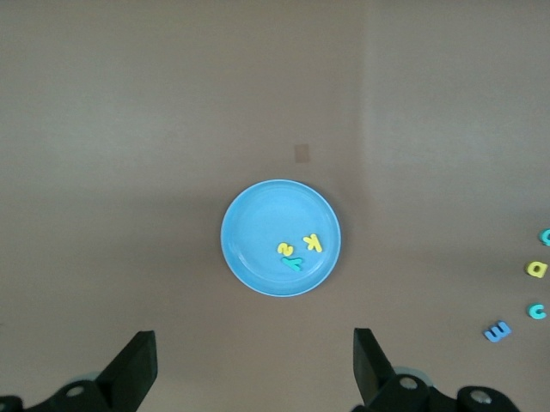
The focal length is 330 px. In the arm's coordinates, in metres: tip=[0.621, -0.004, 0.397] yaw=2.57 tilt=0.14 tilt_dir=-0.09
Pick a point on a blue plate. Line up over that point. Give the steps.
Blue plate: pixel (276, 212)
Spot straight below the gripper: (300, 210)
Error right in the picture ≈ -0.040 m
Error up in the picture ≈ -0.002 m
Picture right, in the arm's axes = (cos(yaw), sin(yaw)) = (cos(2.57), sin(2.57)) = (-0.841, 0.541)
Picture up, in the arm's axes = (-sin(yaw), cos(yaw)) = (-0.541, -0.841)
Move = error right × picture right + error up × picture up = -0.040 × (-0.841, 0.541) + (-0.002) × (-0.541, -0.841) = (0.035, -0.020) m
Target = tip + move = (0.621, -0.004) + (0.035, -0.020) = (0.656, -0.024) m
Distance to move = √(0.035² + (-0.020)²) = 0.040 m
Lined up before the move (within 0.02 m)? 0.040 ≥ 0.02, so no
